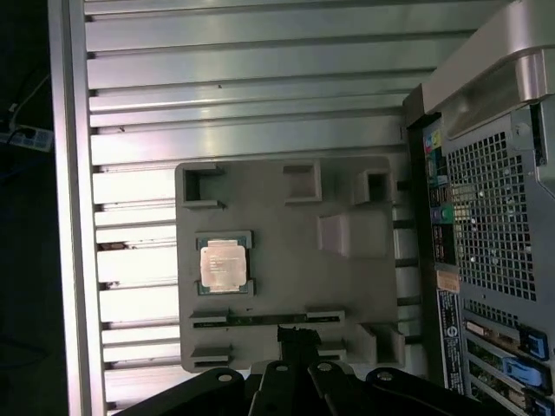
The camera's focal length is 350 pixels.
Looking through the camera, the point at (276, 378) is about 10.5 cm away.
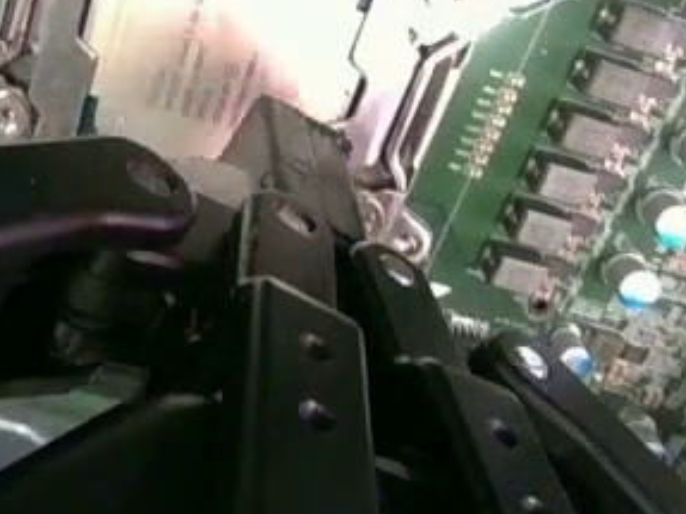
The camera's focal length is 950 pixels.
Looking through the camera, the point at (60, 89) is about 16.6 cm away.
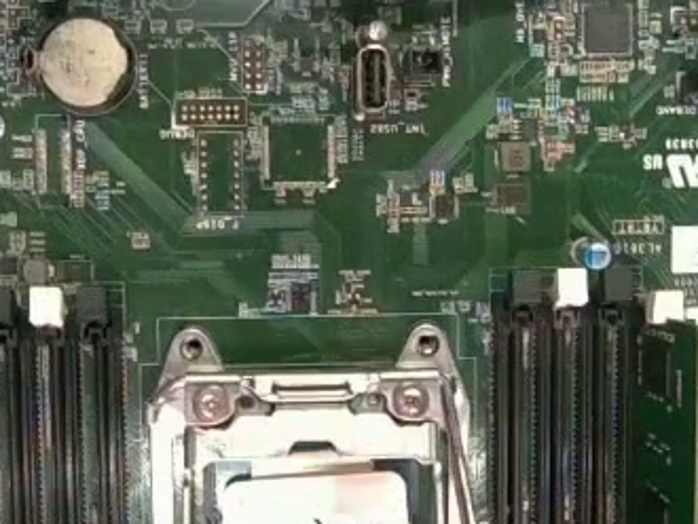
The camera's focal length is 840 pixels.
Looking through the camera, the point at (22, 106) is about 19.3 cm away.
